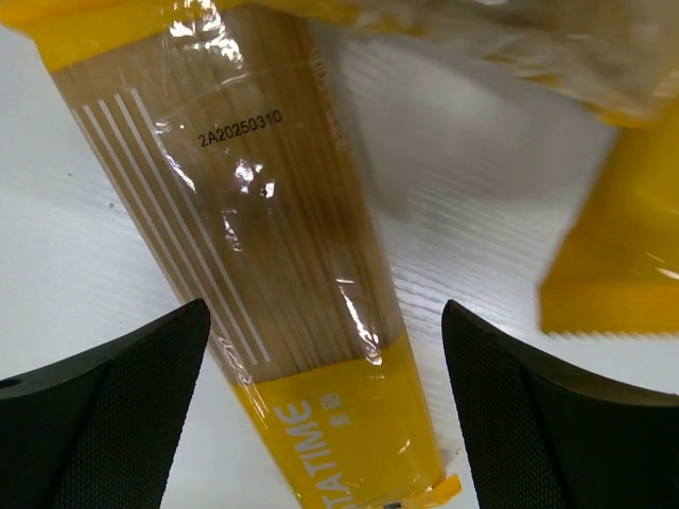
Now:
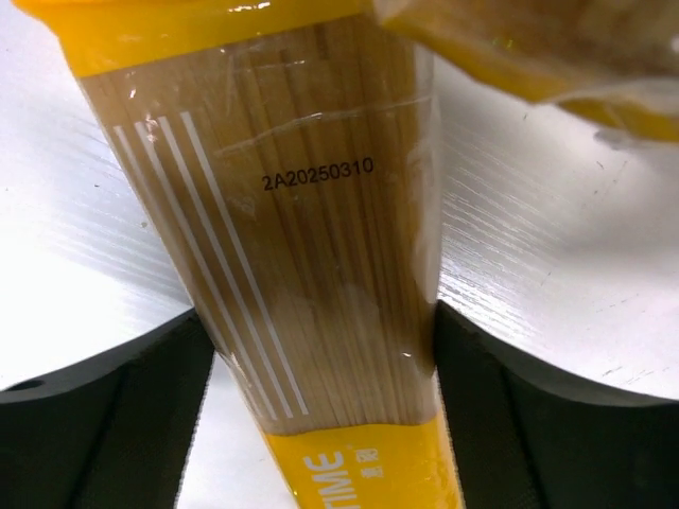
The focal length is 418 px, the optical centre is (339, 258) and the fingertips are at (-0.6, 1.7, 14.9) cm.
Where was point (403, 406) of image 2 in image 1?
[354, 340]
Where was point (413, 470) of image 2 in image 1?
[376, 411]
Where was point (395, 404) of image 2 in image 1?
[345, 339]
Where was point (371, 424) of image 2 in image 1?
[329, 365]
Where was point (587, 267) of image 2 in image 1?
[497, 212]
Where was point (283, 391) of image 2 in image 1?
[245, 337]
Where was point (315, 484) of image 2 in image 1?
[290, 438]
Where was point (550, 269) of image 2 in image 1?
[465, 216]
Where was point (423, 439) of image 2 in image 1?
[379, 373]
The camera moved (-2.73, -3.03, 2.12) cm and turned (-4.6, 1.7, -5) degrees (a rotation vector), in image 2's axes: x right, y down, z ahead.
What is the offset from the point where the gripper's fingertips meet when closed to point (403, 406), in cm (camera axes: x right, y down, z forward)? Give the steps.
Match in image 1: (354, 340)
Lens distortion: small
Corrected for the turn = (354, 340) rotated by (4.6, -1.7, 5) degrees = (336, 306)
Shift in y = 306 − 406 = -100 px
Pixels from centre = 306 − 258 = 48 px
Depth = (focal length × move down − pixels from centre × move ahead) ÷ shift = (418 × (-3.03) − 48 × 2.12) ÷ (-100) = (-1266.54 − 101.76) ÷ (-100) = -1368.3 ÷ (-100) = 13.7 cm
Right of the camera = (x − centre x) × depth ÷ focal length = (403 − 339) × 13.7 ÷ 418 = 2.1 cm
Down from the camera = (y − centre y) × depth ÷ focal length = (406 − 258) × 13.7 ÷ 418 = 4.9 cm
Offset = (right, down, depth) − fingertips = (2.1, 4.9, 13.7) − (-0.6, 1.7, 14.9) = (2.7, 3.2, -1.2) cm
Would closing now pinch that exact spot? maybe
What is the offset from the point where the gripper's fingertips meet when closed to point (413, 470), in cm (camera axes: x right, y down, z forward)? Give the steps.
Match in image 1: (376, 411)
Lens distortion: small
Corrected for the turn = (376, 411) rotated by (4.6, -1.7, 5) degrees = (351, 376)
Shift in y = 376 − 470 = -94 px
Pixels from centre = 376 − 258 = 118 px
Depth = (focal length × move down − pixels from centre × move ahead) ÷ shift = (418 × (-3.03) − 118 × 2.12) ÷ (-94) = (-1266.54 − 250.16) ÷ (-94) = -1516.7 ÷ (-94) = 16.1 cm
Right of the camera = (x − centre x) × depth ÷ focal length = (413 − 339) × 16.1 ÷ 418 = 2.9 cm
Down from the camera = (y − centre y) × depth ÷ focal length = (470 − 258) × 16.1 ÷ 418 = 8.2 cm
Offset = (right, down, depth) − fingertips = (2.9, 8.2, 16.1) − (-0.6, 1.7, 14.9) = (3.5, 6.5, 1.2) cm
Would closing now pinch that exact spot? no
